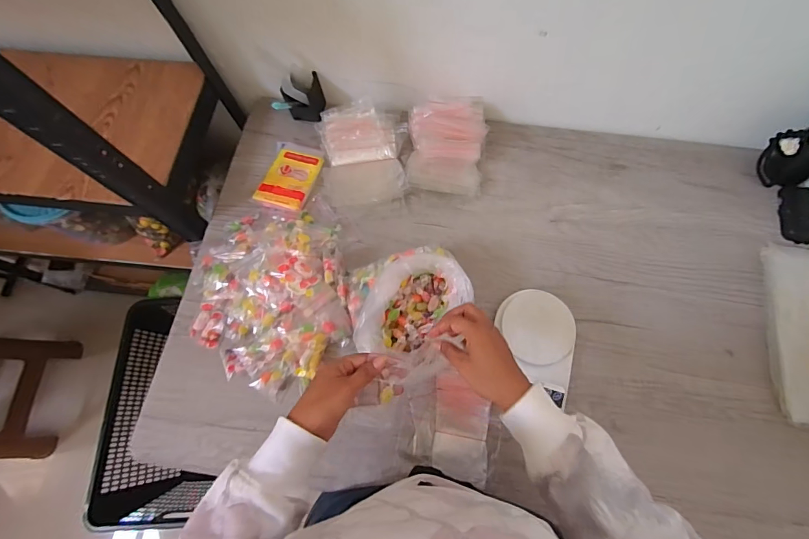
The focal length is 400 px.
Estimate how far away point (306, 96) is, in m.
0.732
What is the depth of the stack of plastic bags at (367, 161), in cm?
72.7
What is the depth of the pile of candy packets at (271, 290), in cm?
65.0
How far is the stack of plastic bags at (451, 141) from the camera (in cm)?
72.8
